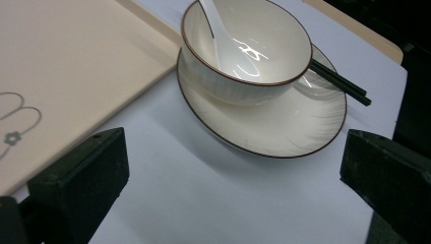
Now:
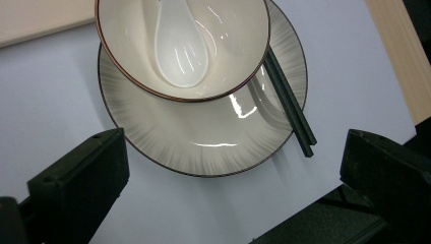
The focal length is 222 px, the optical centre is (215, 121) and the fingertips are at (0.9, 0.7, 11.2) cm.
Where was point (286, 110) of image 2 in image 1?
[333, 82]
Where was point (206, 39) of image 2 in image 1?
[255, 62]
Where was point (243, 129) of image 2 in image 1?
[305, 114]
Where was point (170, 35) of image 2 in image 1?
[225, 58]
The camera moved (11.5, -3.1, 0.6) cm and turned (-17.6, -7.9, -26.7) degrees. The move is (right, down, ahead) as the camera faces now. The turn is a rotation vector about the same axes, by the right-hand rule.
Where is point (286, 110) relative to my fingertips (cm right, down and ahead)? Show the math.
Match in image 1: (333, 82)
Lens distortion: small
Corrected for the turn = (333, 82) rotated by (17.6, 7.9, 26.7) degrees = (408, 79)
Disparity in x = 408 - 286 = 122 px
Pixels from centre = 408 - 215 = 193 px
Depth = (focal length * move right - pixels from centre * move ahead) / disparity = (222 * 11.5 - 193 * 0.6) / 122 = (2553 - 115.8) / 122 = 2437.2 / 122 = 20.0 cm
Right of the camera = (x - centre x) * depth / focal length = (286 - 215) * 20.0 / 222 = 6.4 cm
Down from the camera = (y - centre y) * depth / focal length = (110 - 121) * 20.0 / 222 = -1.0 cm
Offset = (right, down, depth) - fingertips = (6.4, -1.0, 20.0) - (0.9, 0.7, 11.2) = (5.5, -1.7, 8.8) cm
Between the fingers? no
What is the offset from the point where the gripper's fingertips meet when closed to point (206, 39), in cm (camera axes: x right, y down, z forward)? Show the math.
Match in image 1: (255, 62)
Lens distortion: small
Corrected for the turn = (255, 62) rotated by (17.6, 7.9, 26.7) degrees = (338, 16)
Disparity in x = 338 - 206 = 132 px
Pixels from centre = 338 - 215 = 123 px
Depth = (focal length * move right - pixels from centre * move ahead) / disparity = (222 * 11.5 - 123 * 0.6) / 132 = (2553 - 73.8) / 132 = 2479.2 / 132 = 18.8 cm
Right of the camera = (x - centre x) * depth / focal length = (206 - 215) * 18.8 / 222 = -0.8 cm
Down from the camera = (y - centre y) * depth / focal length = (39 - 121) * 18.8 / 222 = -6.9 cm
Offset = (right, down, depth) - fingertips = (-0.8, -6.9, 18.8) - (0.9, 0.7, 11.2) = (-1.7, -7.6, 7.6) cm
Between the fingers? no
